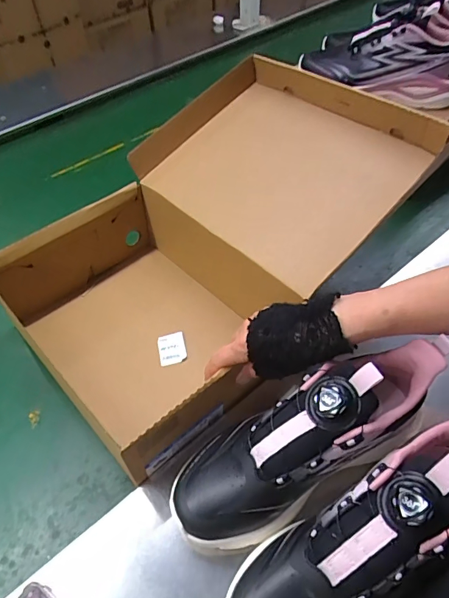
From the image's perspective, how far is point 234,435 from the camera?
0.397m

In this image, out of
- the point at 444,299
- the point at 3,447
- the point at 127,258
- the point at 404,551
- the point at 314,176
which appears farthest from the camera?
the point at 127,258

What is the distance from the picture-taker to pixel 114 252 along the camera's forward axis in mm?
641

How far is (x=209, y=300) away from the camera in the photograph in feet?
1.992

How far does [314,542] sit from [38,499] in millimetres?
295

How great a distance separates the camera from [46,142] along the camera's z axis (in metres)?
0.947

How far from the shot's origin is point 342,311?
370 millimetres

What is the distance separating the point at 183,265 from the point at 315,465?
1.229 feet

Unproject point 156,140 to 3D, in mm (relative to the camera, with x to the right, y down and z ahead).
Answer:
(-97, -222, 585)

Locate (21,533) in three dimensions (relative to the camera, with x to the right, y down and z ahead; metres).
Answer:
(-0.209, 0.241, 0.414)

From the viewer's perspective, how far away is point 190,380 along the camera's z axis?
525 mm

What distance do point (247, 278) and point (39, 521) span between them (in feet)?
1.148

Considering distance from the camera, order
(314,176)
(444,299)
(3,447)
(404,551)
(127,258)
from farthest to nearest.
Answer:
(127,258) → (314,176) → (3,447) → (444,299) → (404,551)

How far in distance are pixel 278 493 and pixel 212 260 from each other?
31.0 cm

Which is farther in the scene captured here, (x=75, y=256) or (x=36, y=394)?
(x=75, y=256)

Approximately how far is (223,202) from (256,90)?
0.681ft

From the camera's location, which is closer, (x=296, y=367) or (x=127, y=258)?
(x=296, y=367)

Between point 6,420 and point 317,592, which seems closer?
point 317,592

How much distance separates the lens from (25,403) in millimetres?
506

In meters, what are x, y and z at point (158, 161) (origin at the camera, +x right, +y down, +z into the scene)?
(-0.096, -0.197, 0.597)

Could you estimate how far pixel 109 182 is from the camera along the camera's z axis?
871 millimetres

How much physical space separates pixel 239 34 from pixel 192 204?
86.2 centimetres

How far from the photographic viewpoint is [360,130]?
1.835 feet
